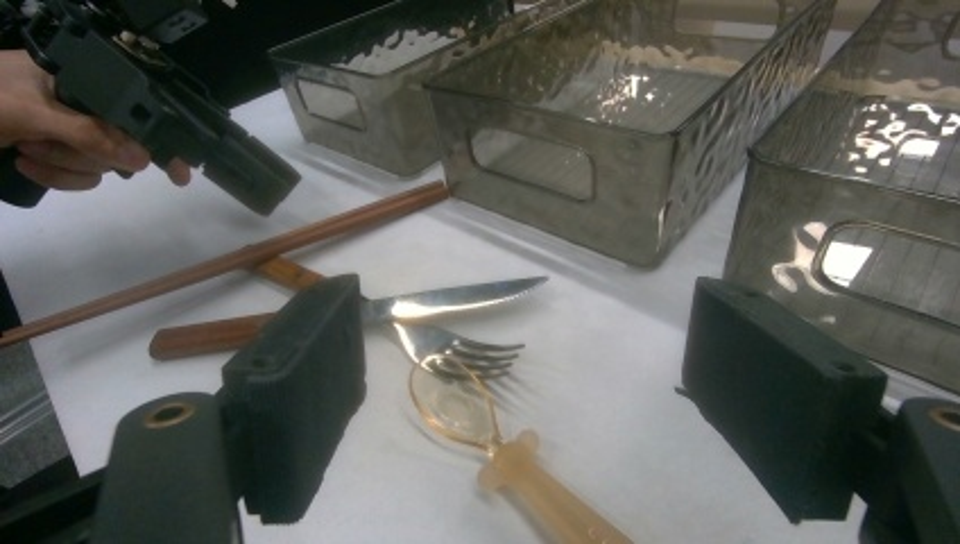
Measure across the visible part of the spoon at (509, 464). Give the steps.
True size ≈ 2.7 cm
Edge pixels: (483, 488), (537, 440)
Size in the image = sqrt((537 - 483)^2 + (488 - 440)^2) = 72 px
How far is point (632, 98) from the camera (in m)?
0.403
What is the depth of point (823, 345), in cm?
6.8
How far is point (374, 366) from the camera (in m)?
0.232
